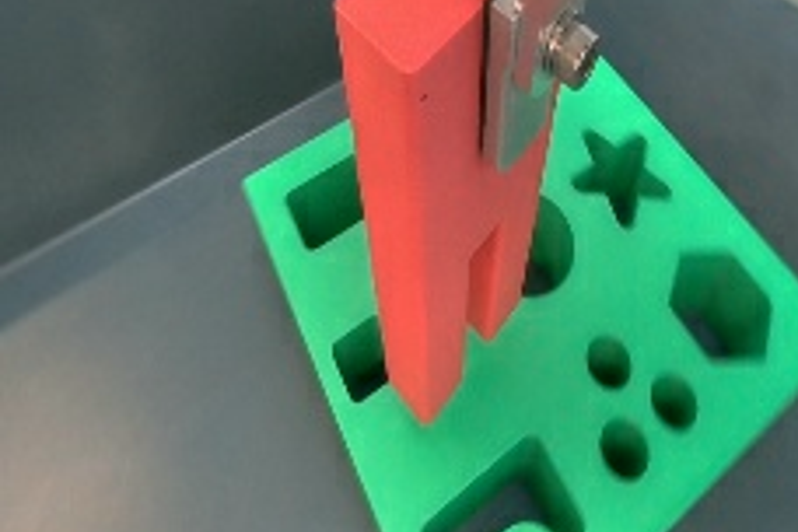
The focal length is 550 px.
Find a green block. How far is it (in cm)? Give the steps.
Pixel: (656, 334)
Edges: (339, 430), (775, 255)
Apparent size = √((775 - 339)² + (430 - 255)²) = 470 px
True size ≈ 23.6 cm
Depth = focal length · true size / apparent size = 550 · 23.6 / 470 = 27.6 cm
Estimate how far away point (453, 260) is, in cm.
16.2
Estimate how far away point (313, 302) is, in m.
0.275
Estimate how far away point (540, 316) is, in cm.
27.4
